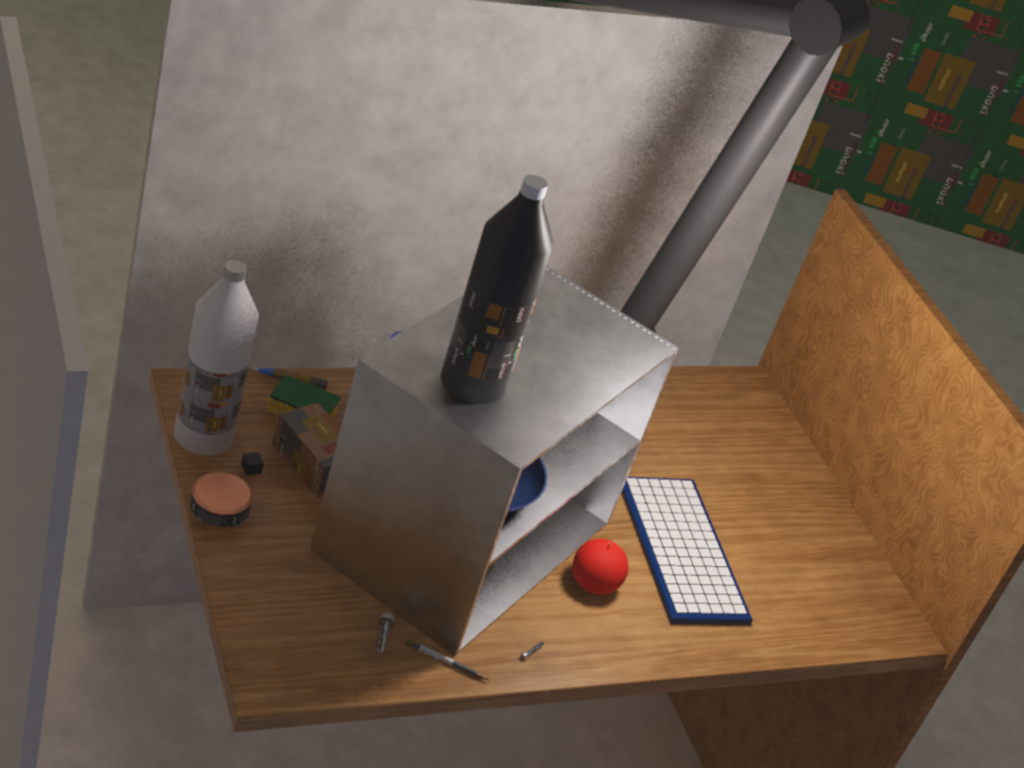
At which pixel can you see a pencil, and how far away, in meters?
(445, 659), 2.245 meters

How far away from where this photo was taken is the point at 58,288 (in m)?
1.731

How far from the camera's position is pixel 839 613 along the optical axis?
253.3 cm

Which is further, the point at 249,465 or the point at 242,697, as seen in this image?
the point at 249,465

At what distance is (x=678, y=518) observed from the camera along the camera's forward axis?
258.2cm

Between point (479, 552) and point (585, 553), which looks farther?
point (585, 553)

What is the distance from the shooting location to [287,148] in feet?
8.486

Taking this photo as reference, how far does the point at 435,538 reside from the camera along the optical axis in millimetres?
2192

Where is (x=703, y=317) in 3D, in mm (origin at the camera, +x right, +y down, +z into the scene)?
(358, -124, 3121)

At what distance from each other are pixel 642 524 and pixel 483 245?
0.699 m

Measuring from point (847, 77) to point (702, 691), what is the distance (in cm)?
235.2

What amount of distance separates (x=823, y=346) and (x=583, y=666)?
0.805 m

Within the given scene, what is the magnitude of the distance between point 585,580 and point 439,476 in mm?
358

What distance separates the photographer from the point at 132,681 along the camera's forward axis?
3016 mm

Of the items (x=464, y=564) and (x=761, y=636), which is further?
(x=761, y=636)

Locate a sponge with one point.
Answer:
(300, 397)

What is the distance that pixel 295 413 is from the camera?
2473 mm

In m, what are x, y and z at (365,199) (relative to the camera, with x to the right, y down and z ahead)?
(-0.237, -0.298, 2.698)

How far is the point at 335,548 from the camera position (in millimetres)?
2317
